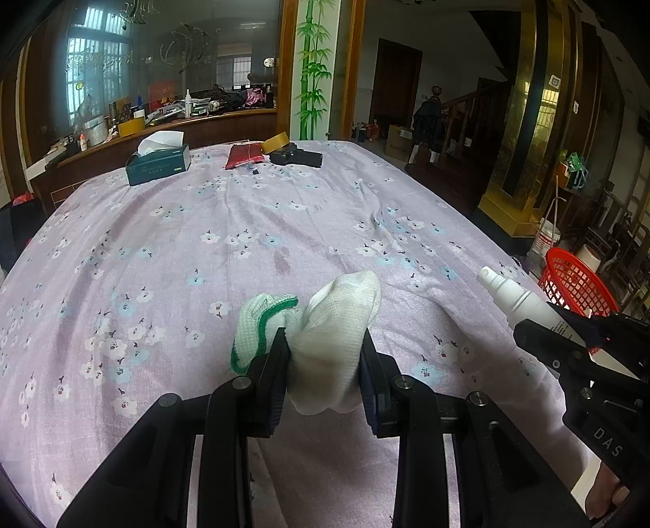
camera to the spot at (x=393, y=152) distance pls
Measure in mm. 3267 millimeters.
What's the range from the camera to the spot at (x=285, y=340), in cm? 10.7 centimeters.
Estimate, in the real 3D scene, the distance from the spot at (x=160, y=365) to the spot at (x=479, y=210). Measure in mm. 2292 millimeters.
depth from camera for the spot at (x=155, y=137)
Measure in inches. 16.1 inches.
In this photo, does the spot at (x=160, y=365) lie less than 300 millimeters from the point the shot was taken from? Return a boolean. True
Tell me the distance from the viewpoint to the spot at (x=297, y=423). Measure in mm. 138 millimeters.
